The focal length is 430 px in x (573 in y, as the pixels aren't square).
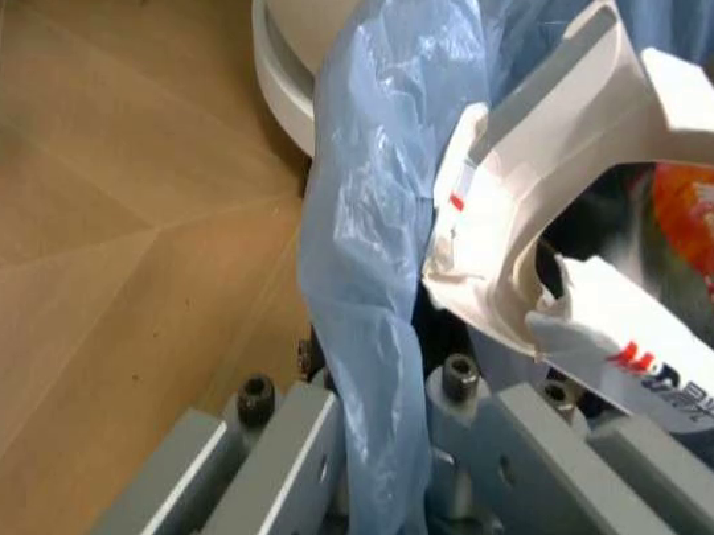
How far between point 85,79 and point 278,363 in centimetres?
43.0

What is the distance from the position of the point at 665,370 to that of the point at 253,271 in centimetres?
43.5

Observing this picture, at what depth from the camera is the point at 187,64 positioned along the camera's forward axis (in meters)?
0.619

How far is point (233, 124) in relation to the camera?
0.582m

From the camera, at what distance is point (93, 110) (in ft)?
1.865

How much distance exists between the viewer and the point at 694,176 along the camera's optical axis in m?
0.129

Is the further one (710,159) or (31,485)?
(31,485)

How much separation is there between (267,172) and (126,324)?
0.716 feet

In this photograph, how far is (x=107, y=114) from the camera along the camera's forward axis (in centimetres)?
56.8

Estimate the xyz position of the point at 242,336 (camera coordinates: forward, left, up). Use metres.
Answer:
(0.465, 0.126, -0.057)

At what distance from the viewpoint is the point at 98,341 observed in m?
0.445

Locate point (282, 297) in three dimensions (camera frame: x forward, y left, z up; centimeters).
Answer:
(48.9, 8.6, -2.6)

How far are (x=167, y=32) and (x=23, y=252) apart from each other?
1.055ft

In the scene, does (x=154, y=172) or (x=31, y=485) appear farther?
(x=154, y=172)

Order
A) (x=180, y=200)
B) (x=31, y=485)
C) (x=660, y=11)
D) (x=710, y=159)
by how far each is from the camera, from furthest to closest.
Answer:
(x=180, y=200), (x=31, y=485), (x=660, y=11), (x=710, y=159)

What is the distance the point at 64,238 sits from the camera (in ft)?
1.602

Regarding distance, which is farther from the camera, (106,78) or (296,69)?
(106,78)

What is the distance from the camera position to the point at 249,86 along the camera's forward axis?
0.614 metres

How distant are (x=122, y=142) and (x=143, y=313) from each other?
0.201 meters

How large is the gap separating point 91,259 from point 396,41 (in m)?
0.491

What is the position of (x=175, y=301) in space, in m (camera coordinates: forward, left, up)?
(0.472, 0.205, -0.029)

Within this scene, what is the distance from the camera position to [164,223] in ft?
1.672

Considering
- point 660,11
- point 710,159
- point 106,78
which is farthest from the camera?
point 106,78
